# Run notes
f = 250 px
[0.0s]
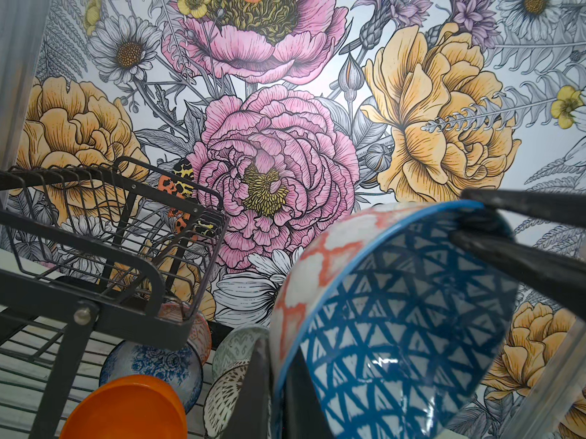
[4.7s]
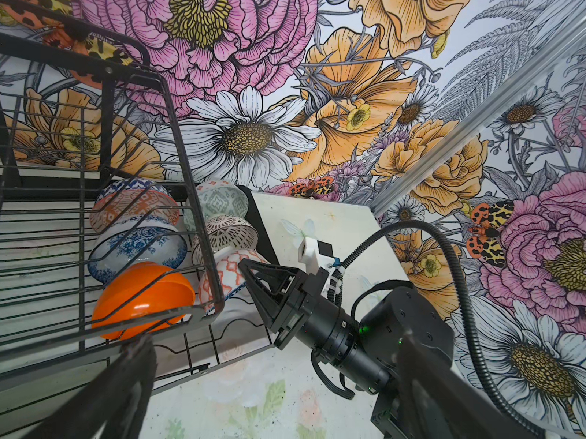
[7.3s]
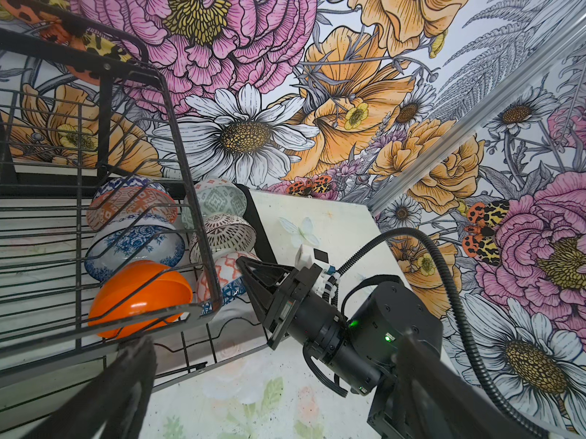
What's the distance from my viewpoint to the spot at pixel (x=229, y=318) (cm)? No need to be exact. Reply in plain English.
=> The depth is 39cm.
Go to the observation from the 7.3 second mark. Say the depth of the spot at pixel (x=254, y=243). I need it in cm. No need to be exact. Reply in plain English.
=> Estimated at 49cm.
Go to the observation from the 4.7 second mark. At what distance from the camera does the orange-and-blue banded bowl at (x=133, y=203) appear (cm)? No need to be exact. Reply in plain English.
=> Its depth is about 31cm.
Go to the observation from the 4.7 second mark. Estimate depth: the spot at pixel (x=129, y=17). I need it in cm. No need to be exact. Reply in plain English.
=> The camera is 30cm from the spot at pixel (x=129, y=17).
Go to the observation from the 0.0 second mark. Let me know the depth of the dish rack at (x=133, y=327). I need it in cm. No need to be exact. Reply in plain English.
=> I'd say 13cm.
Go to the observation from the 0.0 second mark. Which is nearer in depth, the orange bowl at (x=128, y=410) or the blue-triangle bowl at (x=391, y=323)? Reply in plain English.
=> The blue-triangle bowl is nearer the lens.
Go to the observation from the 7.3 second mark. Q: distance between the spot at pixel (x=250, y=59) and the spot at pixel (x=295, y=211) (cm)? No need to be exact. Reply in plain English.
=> Roughly 36cm in a straight line.
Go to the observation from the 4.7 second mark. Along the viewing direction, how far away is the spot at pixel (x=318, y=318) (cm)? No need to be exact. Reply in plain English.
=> It's about 28cm away.
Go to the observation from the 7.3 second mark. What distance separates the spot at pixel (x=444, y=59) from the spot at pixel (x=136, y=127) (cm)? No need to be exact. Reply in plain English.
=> Best guess: 62cm.
